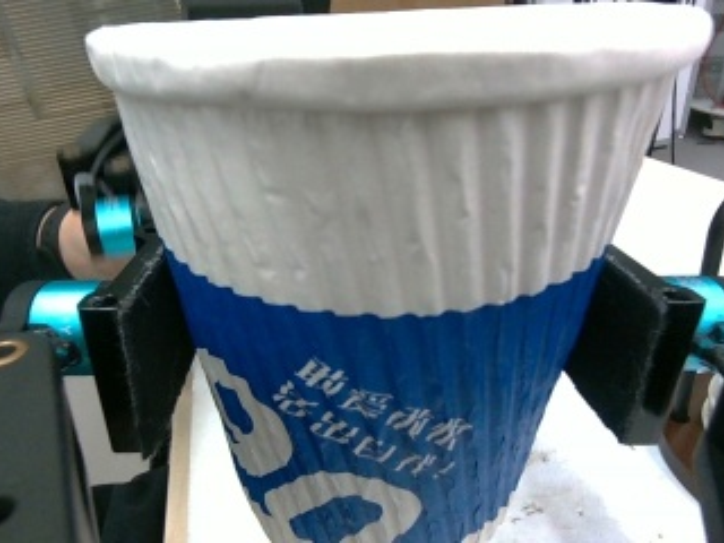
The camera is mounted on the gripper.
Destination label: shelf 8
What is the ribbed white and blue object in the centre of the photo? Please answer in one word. Cup
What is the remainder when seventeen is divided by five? The remainder is two
the cup at (392,227) further from lens than the spot at pixel (369,464) no
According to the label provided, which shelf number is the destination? The destination is shelf number 8.
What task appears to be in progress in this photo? Gripping a paper cup
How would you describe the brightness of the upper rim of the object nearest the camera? Very bright, almost overexposed
The spot at pixel (39,218) is how far from the camera? 302 millimeters
What's the distance from my viewpoint to the spot at pixel (80,98)? 2017 millimeters
distance from camera to the spot at pixel (23,177)? 2079 millimeters
